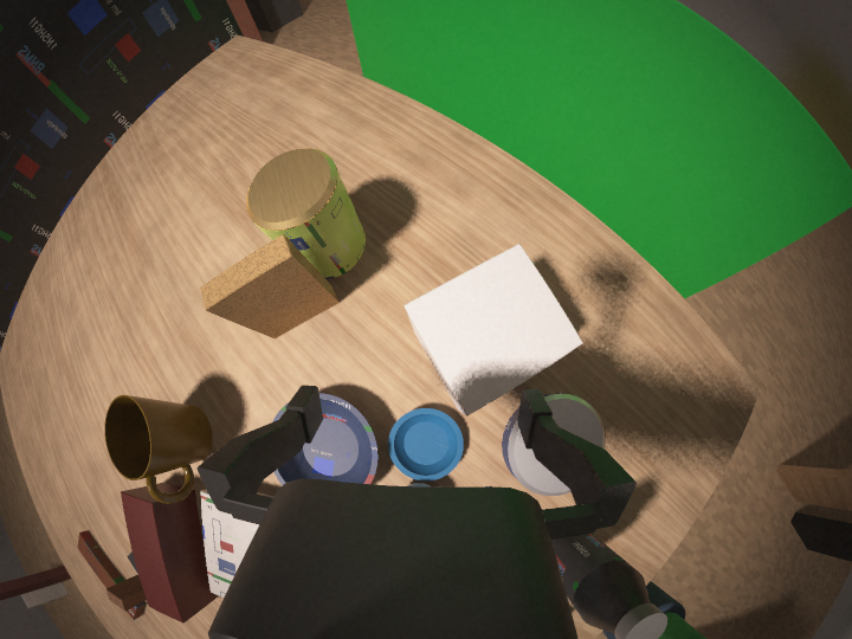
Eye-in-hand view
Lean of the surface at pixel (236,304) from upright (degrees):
0
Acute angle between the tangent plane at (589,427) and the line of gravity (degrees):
90
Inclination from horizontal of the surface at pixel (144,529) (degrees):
0
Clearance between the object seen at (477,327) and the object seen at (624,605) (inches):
6
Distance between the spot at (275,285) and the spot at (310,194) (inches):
3
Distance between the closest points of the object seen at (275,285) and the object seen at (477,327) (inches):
3
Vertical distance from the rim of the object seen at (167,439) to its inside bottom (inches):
4
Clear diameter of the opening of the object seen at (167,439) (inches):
3
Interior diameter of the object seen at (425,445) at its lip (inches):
2
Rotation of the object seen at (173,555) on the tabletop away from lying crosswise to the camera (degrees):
87
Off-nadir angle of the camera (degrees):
13
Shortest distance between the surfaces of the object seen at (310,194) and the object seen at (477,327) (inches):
3
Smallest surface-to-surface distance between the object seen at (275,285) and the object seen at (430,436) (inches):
5
